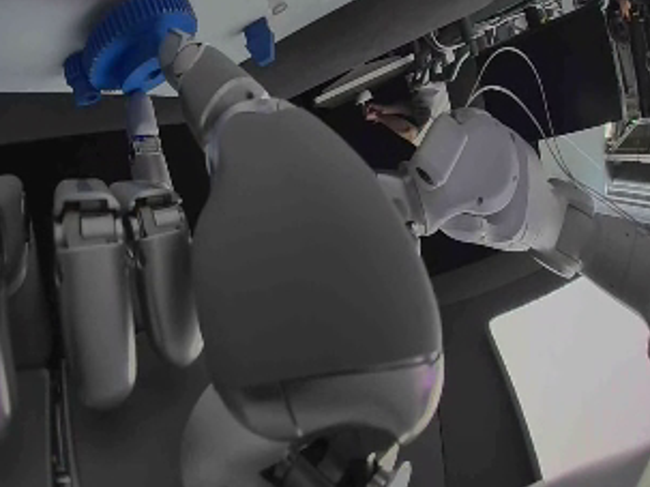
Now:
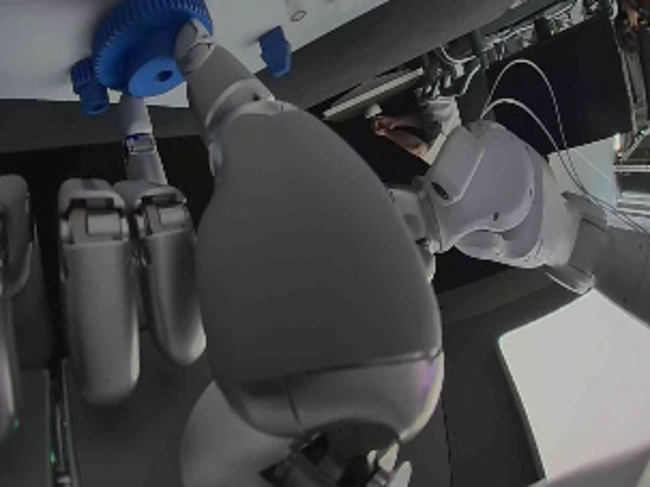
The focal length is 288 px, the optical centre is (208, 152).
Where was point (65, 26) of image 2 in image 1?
[58, 24]
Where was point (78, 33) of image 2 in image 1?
[69, 29]
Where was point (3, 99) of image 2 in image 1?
out of view
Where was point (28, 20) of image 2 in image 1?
[22, 19]
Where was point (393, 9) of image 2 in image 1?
out of view
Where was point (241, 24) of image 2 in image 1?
[225, 18]
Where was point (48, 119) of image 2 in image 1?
[41, 111]
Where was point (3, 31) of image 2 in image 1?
out of view
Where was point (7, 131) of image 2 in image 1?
[2, 125]
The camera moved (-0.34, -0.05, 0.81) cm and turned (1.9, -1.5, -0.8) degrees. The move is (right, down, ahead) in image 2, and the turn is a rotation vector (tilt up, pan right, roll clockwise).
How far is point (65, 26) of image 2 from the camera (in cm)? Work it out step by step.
Same point in image 1: (58, 24)
Lens distortion: too large to triangulate
Depth ~ 10.6 cm
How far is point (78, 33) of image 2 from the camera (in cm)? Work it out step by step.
Same point in image 1: (69, 29)
Lens distortion: too large to triangulate
Depth ~ 11.4 cm
